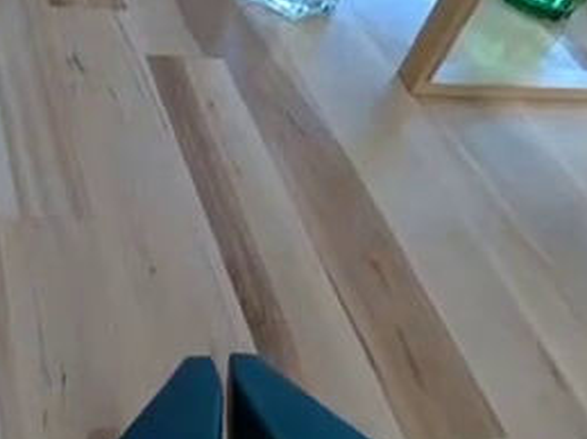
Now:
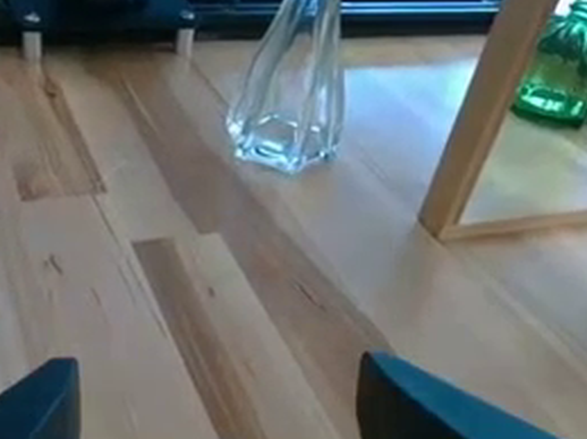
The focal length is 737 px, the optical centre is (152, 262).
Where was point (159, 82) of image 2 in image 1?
out of view
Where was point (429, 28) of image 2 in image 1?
out of view
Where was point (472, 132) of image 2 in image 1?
[455, 2]
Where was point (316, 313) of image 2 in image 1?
[298, 135]
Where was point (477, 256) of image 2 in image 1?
[442, 112]
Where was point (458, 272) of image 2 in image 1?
[424, 122]
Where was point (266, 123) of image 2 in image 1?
out of view
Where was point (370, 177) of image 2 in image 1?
[362, 33]
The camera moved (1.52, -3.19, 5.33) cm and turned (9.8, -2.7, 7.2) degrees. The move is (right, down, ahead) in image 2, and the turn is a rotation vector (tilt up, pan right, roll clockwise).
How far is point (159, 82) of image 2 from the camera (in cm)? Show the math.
Same point in image 1: out of view, so can't triangulate
Depth by eye: about 47.6 cm
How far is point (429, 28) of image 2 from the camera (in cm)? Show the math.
Same point in image 1: out of view, so can't triangulate
Depth by eye: about 59.3 cm
